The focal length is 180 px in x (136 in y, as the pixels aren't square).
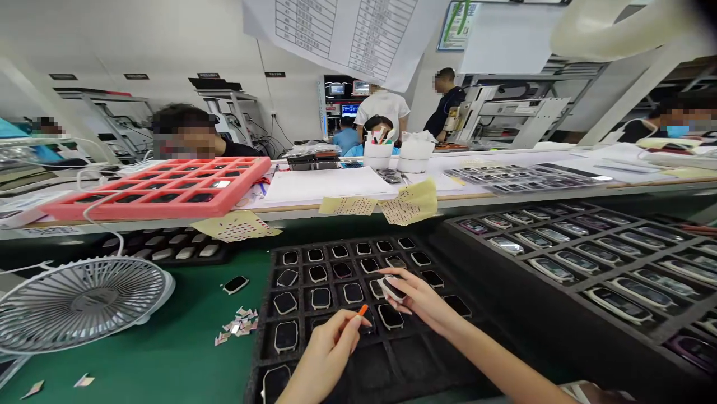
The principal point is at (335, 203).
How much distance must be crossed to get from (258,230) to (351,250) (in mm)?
258

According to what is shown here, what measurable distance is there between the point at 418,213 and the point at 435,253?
6.26 inches

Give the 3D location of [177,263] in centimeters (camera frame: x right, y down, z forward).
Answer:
(-43.9, 22.1, 49.5)

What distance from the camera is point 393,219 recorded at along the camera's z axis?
0.443m

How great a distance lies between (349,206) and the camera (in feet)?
1.278

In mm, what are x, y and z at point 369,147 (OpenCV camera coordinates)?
(108, -235, 568)

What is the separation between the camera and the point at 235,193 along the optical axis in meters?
0.388

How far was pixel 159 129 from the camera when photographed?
0.755 m

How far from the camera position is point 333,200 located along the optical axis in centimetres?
36.6

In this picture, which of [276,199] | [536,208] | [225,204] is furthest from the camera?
[536,208]

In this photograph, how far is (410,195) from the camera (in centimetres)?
36.9

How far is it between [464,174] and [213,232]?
0.685 metres

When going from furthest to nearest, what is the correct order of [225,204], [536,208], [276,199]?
[536,208], [276,199], [225,204]

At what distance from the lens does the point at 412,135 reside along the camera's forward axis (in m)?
0.505

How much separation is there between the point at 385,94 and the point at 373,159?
1650mm

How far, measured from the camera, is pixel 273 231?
44.4cm

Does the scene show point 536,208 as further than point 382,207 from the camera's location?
Yes

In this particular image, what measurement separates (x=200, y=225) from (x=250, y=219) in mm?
105

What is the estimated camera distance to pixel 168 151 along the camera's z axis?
788mm

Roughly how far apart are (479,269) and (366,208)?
0.950 feet

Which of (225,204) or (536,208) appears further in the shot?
(536,208)

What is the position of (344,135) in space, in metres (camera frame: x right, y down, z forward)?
(0.116, -1.180, 2.354)
